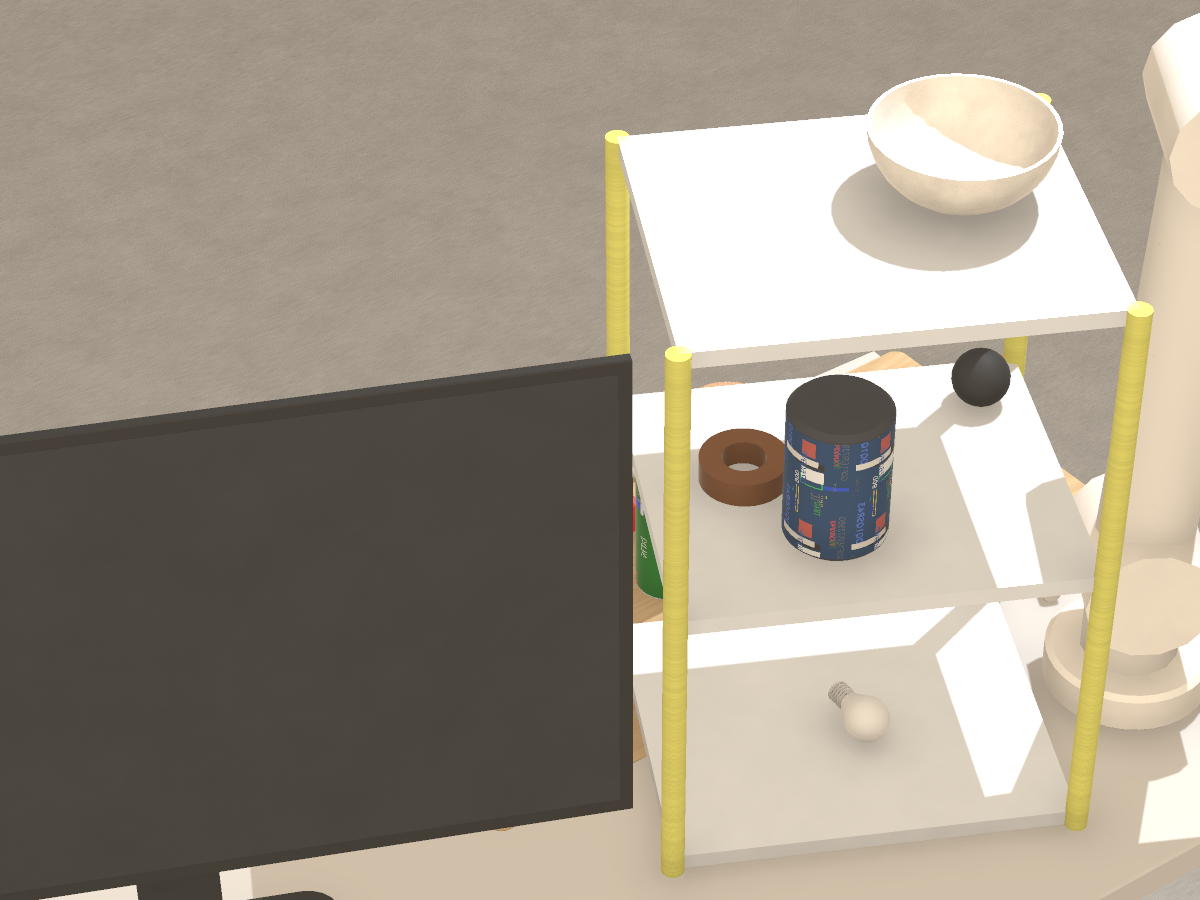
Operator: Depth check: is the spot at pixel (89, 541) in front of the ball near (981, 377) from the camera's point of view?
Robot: yep
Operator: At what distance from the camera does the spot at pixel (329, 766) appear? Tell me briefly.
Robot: About 2.01 m from the camera.
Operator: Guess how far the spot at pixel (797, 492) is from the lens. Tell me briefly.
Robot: The spot at pixel (797, 492) sits about 2.10 m away.
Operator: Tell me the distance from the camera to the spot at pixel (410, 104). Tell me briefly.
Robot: About 4.21 m.
